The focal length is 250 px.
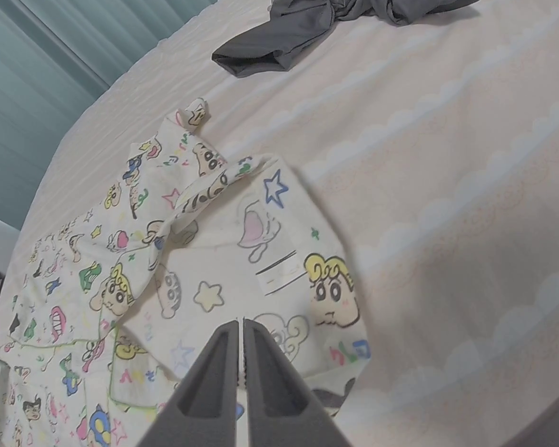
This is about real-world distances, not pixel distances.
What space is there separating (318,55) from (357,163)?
0.571 feet

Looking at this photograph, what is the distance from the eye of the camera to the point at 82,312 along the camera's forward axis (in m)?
0.229

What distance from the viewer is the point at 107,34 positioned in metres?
0.859

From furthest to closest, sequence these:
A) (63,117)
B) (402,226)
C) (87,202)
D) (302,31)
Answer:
1. (63,117)
2. (87,202)
3. (302,31)
4. (402,226)

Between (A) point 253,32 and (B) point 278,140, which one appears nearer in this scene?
(B) point 278,140

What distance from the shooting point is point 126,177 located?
0.986ft

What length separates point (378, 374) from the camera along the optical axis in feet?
0.391

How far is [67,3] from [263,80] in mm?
1408

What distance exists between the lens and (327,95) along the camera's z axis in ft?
0.725

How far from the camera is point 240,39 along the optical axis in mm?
280

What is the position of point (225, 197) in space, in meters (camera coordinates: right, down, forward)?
(-0.046, -0.022, 0.206)

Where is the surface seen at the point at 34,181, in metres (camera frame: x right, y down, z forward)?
(-1.848, -0.273, 1.282)

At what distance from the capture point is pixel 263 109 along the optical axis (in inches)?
9.80

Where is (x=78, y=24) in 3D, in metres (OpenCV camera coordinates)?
(-1.005, -1.024, 0.740)

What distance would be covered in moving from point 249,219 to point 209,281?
0.190 feet

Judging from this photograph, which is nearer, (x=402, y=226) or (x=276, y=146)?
(x=402, y=226)

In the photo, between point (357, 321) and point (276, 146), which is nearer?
point (357, 321)

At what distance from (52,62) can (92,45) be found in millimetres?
263

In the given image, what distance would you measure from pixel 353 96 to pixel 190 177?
18.3 cm

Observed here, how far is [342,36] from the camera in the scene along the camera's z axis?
10.14 inches

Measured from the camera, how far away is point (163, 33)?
0.990 meters

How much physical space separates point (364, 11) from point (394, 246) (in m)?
0.313

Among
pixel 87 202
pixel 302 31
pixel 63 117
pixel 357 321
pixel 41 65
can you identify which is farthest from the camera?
pixel 63 117
